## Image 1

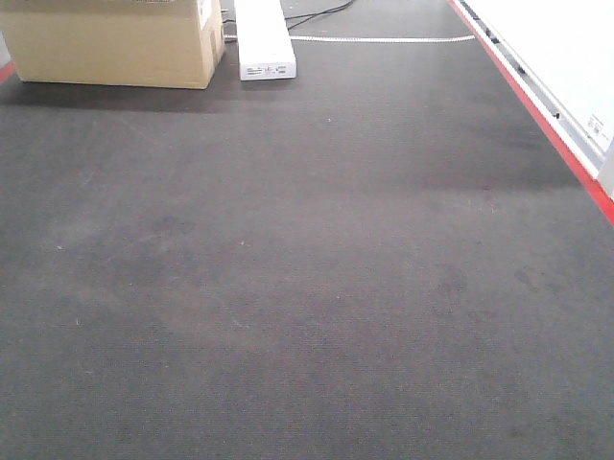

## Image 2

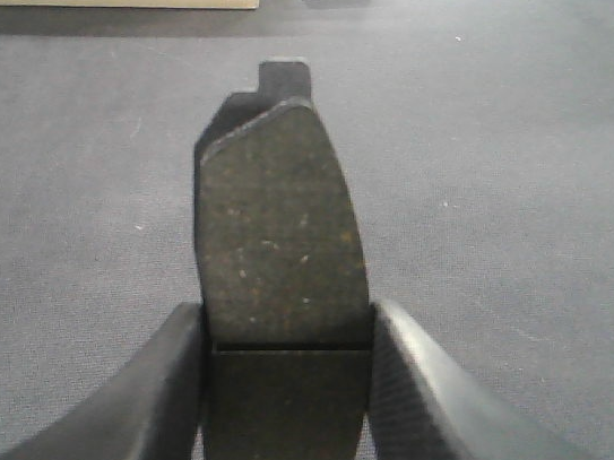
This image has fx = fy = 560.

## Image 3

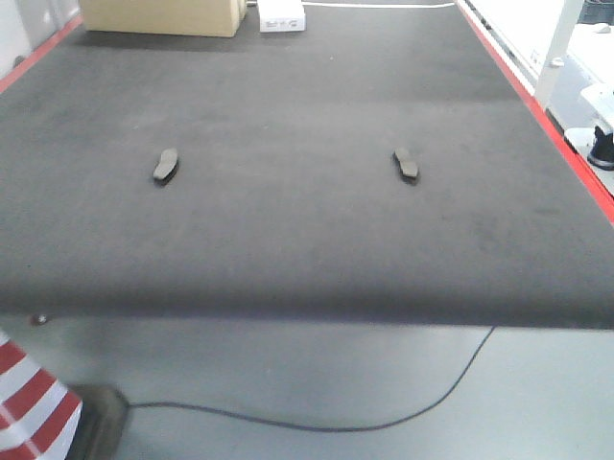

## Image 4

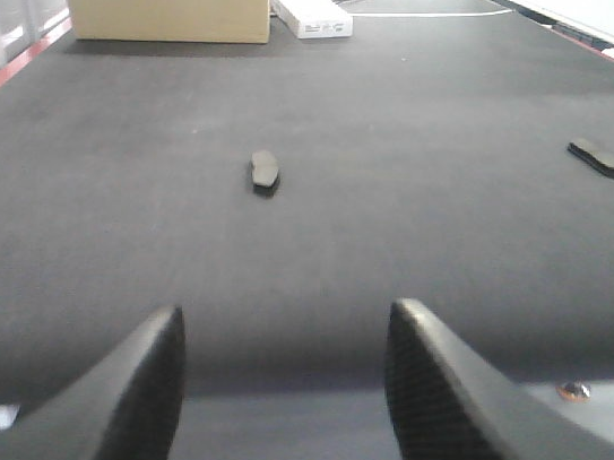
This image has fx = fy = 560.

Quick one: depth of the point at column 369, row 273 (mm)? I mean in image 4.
around 520 millimetres

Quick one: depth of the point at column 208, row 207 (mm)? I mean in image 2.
around 112 millimetres

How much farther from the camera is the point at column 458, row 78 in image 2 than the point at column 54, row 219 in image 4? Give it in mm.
114 millimetres

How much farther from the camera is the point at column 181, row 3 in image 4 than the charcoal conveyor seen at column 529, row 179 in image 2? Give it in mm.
683 millimetres

